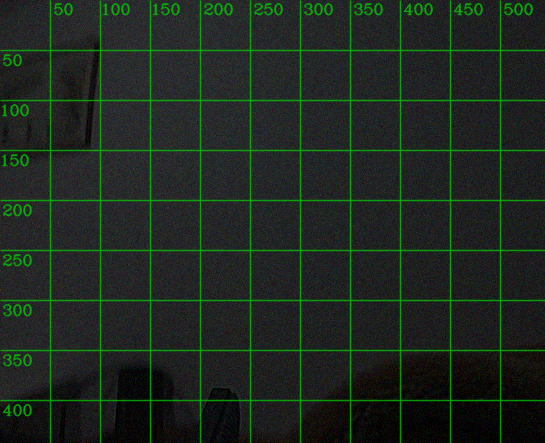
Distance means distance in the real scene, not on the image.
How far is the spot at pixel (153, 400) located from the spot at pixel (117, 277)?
~0.63 m
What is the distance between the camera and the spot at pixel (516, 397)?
The depth is 0.07 m.
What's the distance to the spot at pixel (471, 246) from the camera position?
It's roughly 2.04 m from the lens.
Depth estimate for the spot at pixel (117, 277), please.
Its depth is about 2.21 m.
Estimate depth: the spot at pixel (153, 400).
I'd say 2.00 m.
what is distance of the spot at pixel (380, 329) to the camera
2.04 m, roughly.
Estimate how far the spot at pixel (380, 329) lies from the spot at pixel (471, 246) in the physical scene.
It's about 0.59 m.
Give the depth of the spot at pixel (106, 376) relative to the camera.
Roughly 2.16 m.
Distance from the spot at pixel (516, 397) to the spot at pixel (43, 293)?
About 2.56 m.
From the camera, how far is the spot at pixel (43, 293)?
2.25 m from the camera.
